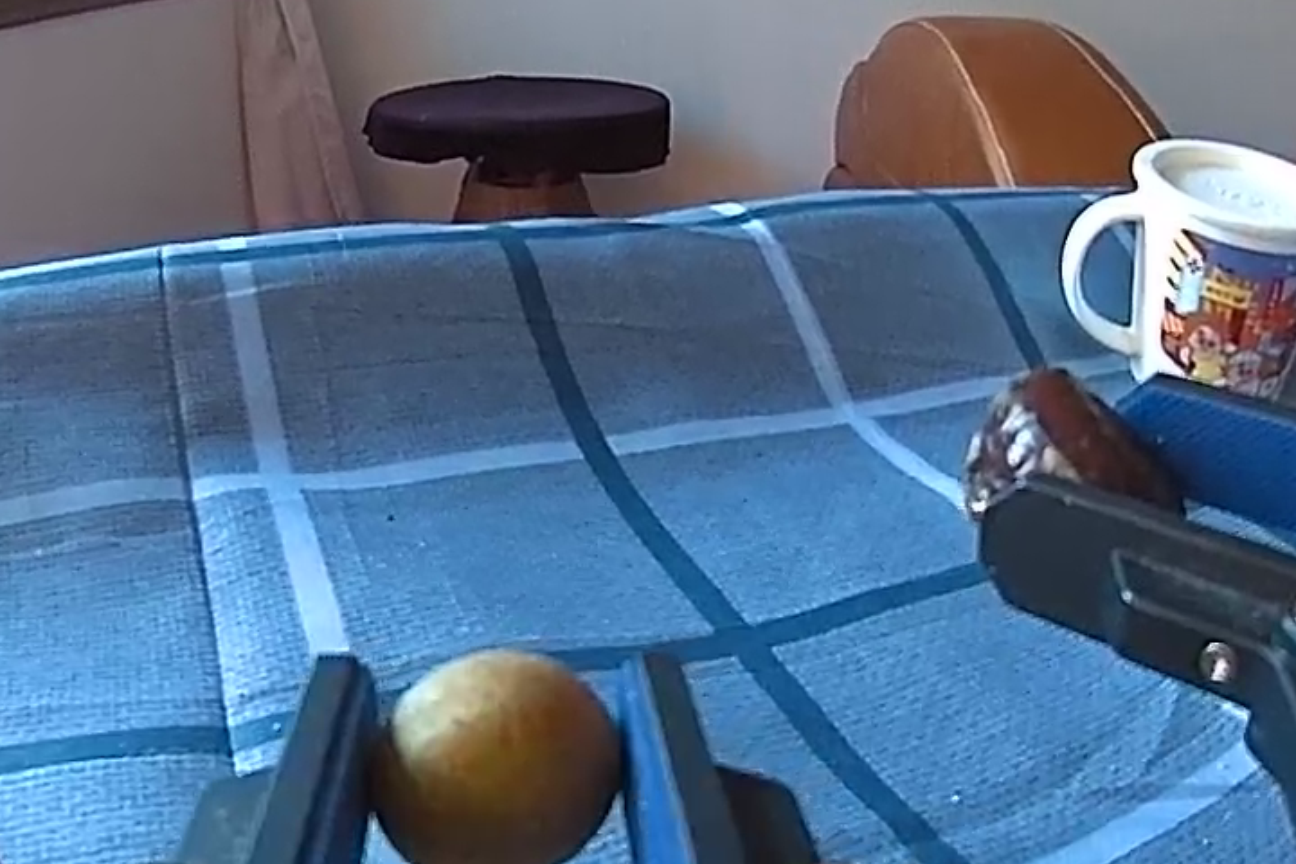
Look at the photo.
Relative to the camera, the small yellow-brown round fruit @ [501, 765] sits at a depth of 10 cm.
